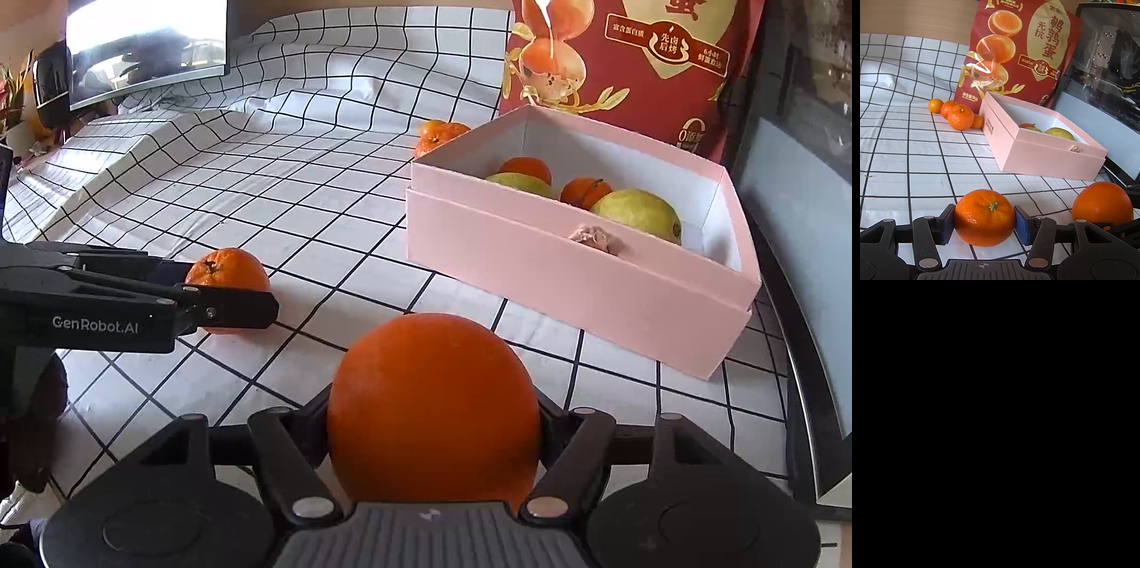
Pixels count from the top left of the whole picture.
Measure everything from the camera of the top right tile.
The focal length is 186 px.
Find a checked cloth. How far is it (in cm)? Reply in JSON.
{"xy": [871, 140], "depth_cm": 23.3}
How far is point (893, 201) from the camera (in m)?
0.161
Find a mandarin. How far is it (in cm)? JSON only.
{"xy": [984, 217], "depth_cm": 12.2}
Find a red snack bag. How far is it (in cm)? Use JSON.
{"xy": [1020, 49], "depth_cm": 36.3}
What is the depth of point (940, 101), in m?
0.368
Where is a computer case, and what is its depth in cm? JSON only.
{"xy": [1126, 82], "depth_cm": 30.8}
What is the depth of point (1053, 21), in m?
0.333
